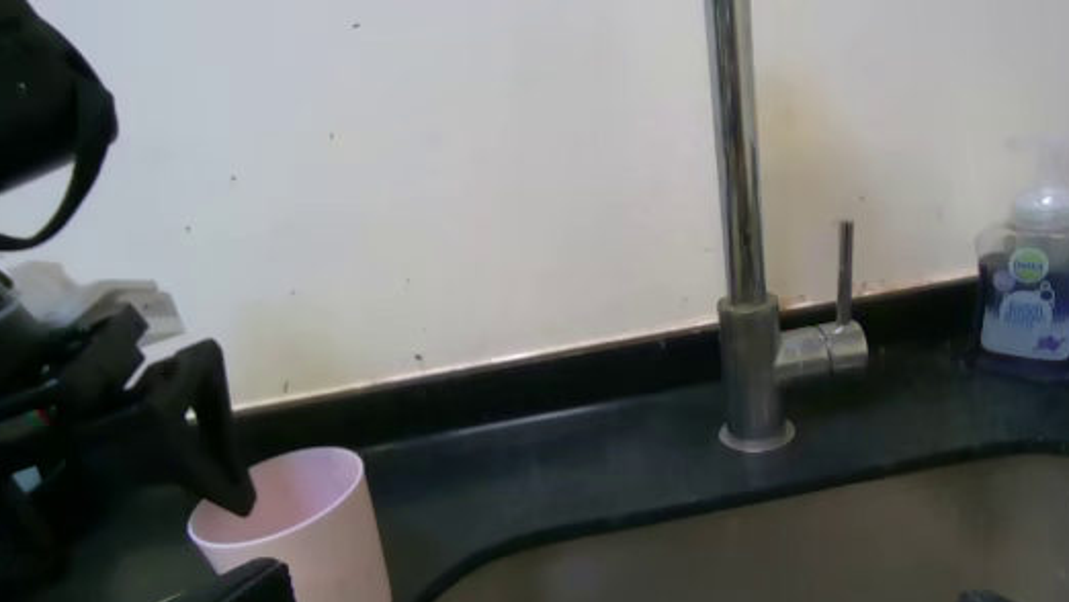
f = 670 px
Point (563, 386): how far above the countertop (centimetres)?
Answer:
Its height is 2.1 cm.
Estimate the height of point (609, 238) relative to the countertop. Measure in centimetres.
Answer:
Its height is 12.5 cm.
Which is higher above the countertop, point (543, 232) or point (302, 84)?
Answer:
Point (302, 84) is higher.
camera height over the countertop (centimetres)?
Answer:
The camera is at 24.6 cm.
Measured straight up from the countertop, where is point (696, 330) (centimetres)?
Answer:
Its height is 4.5 cm.
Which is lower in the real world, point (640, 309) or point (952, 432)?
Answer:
It's point (952, 432).
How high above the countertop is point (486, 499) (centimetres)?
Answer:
It's 0.0 cm up.
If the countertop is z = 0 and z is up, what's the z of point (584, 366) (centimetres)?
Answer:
Its height is 3.4 cm.
